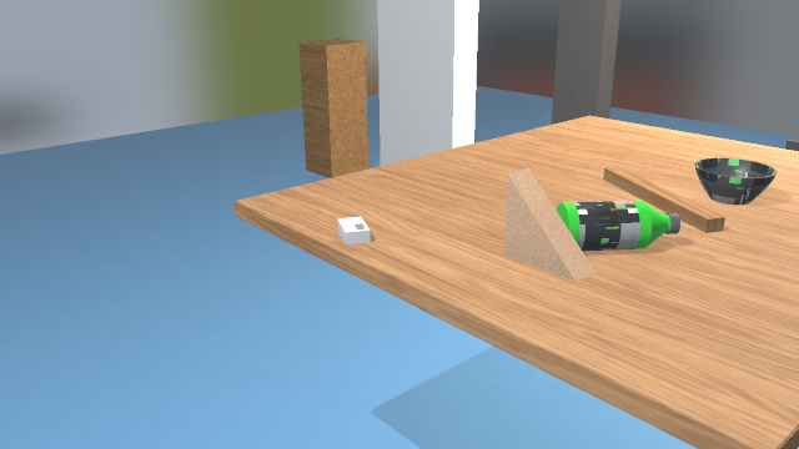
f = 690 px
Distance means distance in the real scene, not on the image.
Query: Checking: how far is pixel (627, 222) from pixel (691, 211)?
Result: 191 mm
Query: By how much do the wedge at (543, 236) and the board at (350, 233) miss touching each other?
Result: 198 mm
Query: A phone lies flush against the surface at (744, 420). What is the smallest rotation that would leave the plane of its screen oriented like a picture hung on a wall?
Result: 90°
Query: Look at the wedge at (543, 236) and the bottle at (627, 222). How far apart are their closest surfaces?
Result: 7 mm
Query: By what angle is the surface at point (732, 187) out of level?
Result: 63°
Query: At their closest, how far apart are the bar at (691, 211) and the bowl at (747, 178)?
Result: 61 mm
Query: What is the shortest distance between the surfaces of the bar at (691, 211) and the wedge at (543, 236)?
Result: 247 mm
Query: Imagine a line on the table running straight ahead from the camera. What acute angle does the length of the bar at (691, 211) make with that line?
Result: 15°
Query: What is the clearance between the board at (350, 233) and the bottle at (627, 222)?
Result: 271 mm
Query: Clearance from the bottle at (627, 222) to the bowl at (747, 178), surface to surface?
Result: 204 mm
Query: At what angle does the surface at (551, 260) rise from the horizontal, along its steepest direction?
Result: 90°
